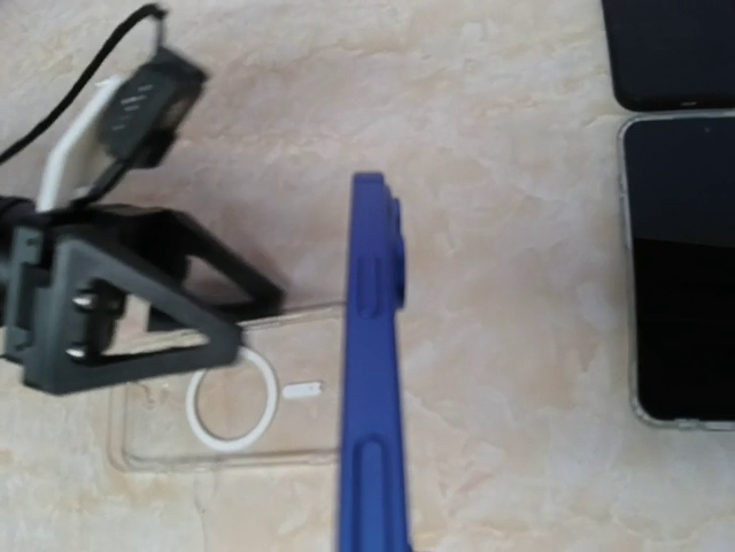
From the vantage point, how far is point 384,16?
36.8 centimetres

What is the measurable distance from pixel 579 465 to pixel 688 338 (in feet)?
0.234

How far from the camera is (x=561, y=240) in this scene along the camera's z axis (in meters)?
0.274

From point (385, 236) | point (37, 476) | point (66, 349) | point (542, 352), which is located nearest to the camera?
point (385, 236)

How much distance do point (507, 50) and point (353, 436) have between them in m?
0.311

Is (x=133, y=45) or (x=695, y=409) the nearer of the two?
(x=695, y=409)

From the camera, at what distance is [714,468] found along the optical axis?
0.215 meters

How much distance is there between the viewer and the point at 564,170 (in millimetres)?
286

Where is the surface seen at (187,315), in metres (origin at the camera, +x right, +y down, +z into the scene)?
(-0.066, 0.015, 0.218)

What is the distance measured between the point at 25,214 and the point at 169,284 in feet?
0.302

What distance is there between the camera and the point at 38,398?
0.351m

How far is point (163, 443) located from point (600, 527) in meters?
0.225

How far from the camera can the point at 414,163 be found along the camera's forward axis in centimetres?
31.7

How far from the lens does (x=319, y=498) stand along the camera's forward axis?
0.268 meters

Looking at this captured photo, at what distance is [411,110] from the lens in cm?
33.1

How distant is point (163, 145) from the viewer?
26.5 cm

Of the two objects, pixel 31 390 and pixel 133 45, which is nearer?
pixel 31 390

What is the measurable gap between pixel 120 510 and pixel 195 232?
16.1 centimetres

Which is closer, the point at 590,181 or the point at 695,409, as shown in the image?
the point at 695,409

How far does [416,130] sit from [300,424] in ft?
0.565

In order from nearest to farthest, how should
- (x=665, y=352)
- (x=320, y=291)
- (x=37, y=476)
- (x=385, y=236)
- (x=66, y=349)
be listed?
1. (x=385, y=236)
2. (x=66, y=349)
3. (x=665, y=352)
4. (x=320, y=291)
5. (x=37, y=476)

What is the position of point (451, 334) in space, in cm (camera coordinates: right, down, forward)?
(4.3, 2.7, 27.6)

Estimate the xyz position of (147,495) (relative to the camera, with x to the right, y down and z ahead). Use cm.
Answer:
(-11.7, 11.9, 29.9)
